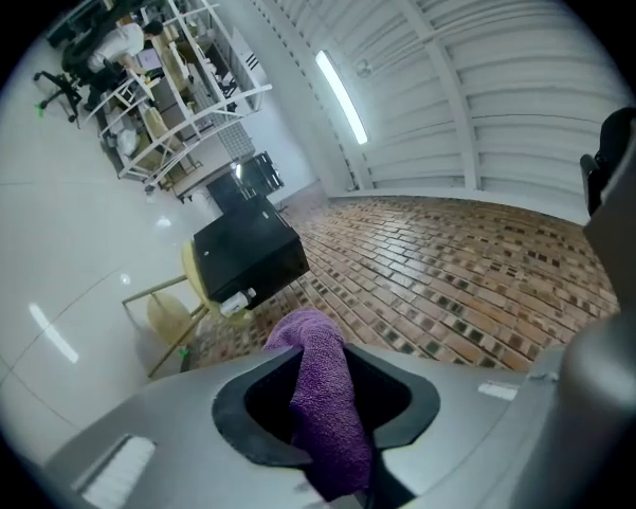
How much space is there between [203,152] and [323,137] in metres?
2.18

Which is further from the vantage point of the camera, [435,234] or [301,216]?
[301,216]

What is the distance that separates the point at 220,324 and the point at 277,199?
3044 millimetres

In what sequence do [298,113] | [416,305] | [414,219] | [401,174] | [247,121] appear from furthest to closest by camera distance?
[247,121]
[298,113]
[401,174]
[414,219]
[416,305]

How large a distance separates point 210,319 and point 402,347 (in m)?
1.47

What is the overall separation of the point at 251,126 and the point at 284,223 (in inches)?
132.52

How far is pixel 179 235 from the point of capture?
1877 millimetres

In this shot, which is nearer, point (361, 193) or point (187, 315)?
point (187, 315)

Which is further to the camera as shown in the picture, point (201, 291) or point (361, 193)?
point (361, 193)

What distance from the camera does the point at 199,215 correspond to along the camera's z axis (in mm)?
3092

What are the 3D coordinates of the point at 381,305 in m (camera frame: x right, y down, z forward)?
(0.279, 0.222, 0.652)

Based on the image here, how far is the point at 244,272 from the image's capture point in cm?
64.0

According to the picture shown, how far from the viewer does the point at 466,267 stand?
572 mm

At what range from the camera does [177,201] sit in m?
2.35

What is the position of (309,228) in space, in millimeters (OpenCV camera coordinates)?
(-104, -326, 1943)

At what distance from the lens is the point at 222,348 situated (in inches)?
32.82

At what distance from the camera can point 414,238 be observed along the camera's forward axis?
35.80 inches

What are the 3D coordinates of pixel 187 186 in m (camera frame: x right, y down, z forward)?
(-2.446, -1.298, 2.404)

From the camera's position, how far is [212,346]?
88.3 centimetres

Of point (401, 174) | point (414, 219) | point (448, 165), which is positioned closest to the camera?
point (414, 219)

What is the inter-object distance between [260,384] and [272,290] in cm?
88.6

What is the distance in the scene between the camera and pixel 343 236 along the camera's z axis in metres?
1.36

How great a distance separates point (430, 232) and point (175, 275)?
230.2cm
